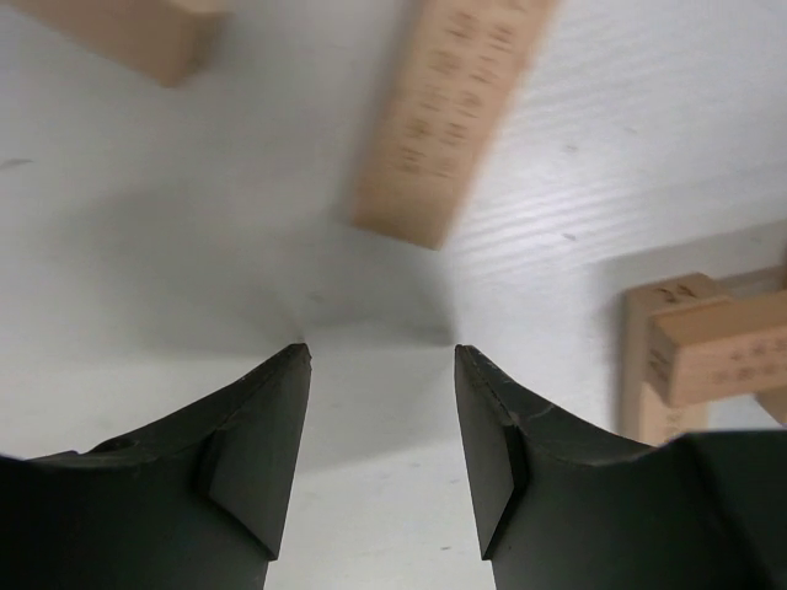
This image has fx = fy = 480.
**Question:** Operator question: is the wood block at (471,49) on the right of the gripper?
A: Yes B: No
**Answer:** A

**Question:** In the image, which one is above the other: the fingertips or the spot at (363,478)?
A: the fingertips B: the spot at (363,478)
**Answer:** A

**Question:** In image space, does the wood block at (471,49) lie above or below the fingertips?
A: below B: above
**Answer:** B

